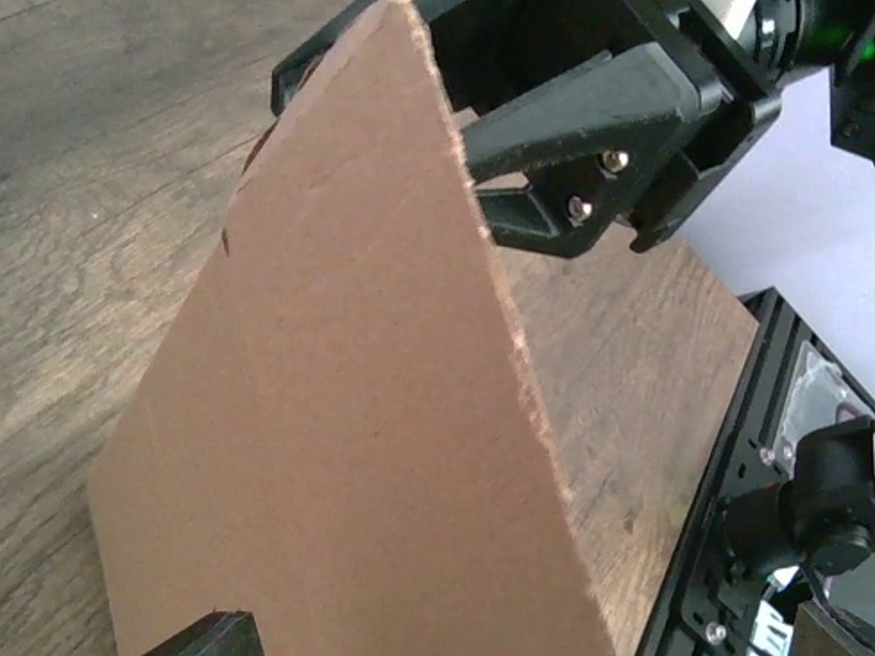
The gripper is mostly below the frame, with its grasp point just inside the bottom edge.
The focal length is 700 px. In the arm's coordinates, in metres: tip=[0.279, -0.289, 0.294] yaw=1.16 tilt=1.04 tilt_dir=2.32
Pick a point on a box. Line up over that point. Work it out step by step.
Box: pixel (349, 456)
Going straight down, the gripper lands at: (527, 651)
Error right in the image ~ -0.021 m
Error up in the image ~ 0.030 m
Image right, in the arm's axes = (cos(yaw), sin(yaw)) = (cos(1.16), sin(1.16)) = (0.399, 0.917)
Image up, in the arm's axes = (-sin(yaw), cos(yaw)) = (-0.917, 0.399)
Move = error right * image right + error up * image up = -0.021 * (0.399, 0.917) + 0.030 * (-0.917, 0.399) = (-0.036, -0.007) m
New position = tip + move = (0.279, -0.289) + (-0.036, -0.007) = (0.243, -0.296) m
Distance to move = sqrt((-0.036)**2 + (-0.007)**2) = 0.037 m
Lined up before moving (within 0.02 m)? 0.037 >= 0.02, so no
